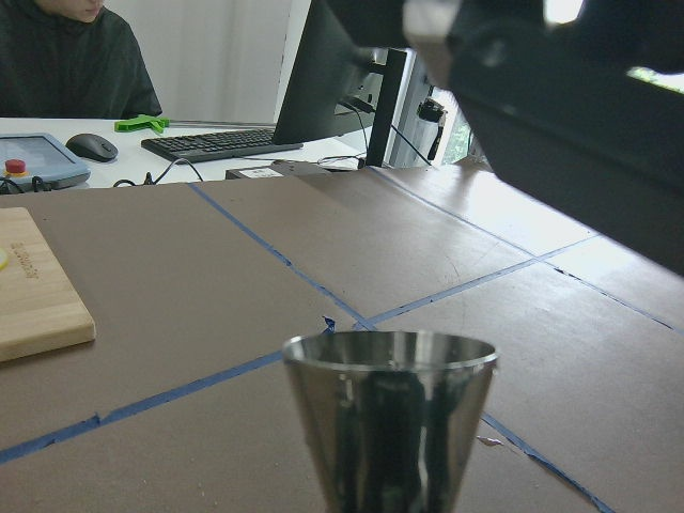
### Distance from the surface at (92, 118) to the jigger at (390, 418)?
Approx. 144.4 centimetres.

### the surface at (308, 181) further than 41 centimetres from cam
Yes.

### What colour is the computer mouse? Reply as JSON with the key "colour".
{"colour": "black"}

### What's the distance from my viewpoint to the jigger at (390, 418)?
Approx. 18.1 centimetres.

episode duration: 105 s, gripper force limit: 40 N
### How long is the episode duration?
The episode duration is 105 s.

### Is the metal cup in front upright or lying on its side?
The metal cup is upright.

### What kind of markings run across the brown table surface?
Strips of tape run across it in crossing straight lines.

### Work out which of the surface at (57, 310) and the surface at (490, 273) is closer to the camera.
The surface at (57, 310).

